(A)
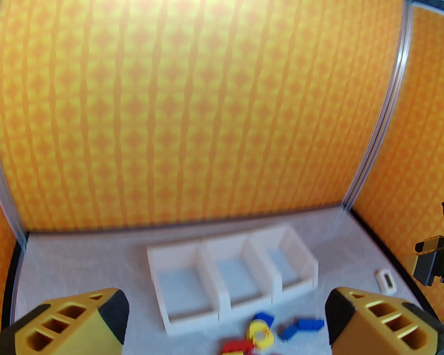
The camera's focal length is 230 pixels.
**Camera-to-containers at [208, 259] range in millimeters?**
~465 mm

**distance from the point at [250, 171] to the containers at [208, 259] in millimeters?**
~282 mm

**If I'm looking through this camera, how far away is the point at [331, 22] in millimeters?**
~435 mm

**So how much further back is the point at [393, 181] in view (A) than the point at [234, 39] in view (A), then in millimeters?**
~244 mm

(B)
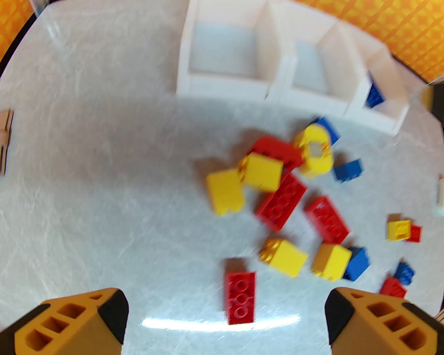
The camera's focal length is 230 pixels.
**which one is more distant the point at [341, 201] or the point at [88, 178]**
The point at [341, 201]

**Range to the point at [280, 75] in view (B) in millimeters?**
~239 mm

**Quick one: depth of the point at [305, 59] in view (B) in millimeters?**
~323 mm

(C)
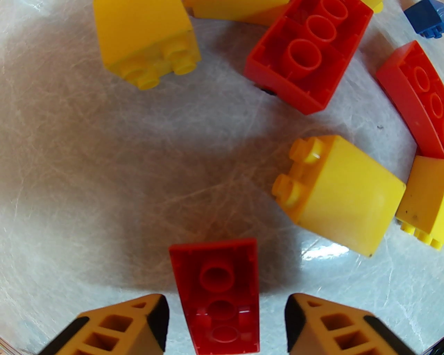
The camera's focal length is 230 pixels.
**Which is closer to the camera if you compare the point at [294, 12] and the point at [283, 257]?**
The point at [294, 12]

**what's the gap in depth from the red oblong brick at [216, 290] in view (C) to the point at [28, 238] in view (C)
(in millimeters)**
~24 mm

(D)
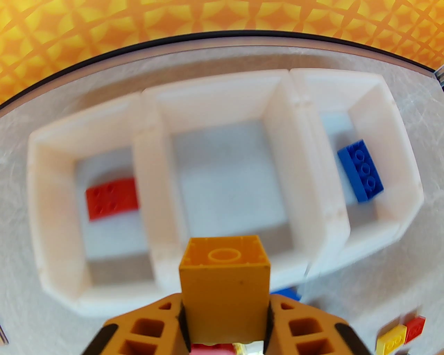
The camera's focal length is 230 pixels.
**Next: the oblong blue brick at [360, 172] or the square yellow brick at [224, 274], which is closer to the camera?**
The square yellow brick

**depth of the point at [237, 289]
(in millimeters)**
~76 mm

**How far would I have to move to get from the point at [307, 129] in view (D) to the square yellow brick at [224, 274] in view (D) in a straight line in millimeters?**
~131 mm

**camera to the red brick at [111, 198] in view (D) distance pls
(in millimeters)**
~206 mm

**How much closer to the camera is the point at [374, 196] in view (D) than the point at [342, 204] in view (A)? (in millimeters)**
677 mm

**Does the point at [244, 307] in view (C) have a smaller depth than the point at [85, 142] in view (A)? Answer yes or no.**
Yes

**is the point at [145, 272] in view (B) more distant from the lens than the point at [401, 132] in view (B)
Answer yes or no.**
No

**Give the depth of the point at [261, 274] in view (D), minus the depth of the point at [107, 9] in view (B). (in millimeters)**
-208 mm

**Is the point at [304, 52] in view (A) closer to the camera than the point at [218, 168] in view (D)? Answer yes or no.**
No

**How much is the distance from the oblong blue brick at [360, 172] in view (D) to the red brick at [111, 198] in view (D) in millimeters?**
~259 mm

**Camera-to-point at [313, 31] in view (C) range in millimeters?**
~71 mm

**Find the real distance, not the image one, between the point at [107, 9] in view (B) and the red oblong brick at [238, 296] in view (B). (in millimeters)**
~502 mm

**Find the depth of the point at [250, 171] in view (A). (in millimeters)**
~643 mm

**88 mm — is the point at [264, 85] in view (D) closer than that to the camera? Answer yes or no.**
No

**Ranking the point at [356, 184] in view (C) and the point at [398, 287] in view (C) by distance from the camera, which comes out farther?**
The point at [398, 287] in view (C)

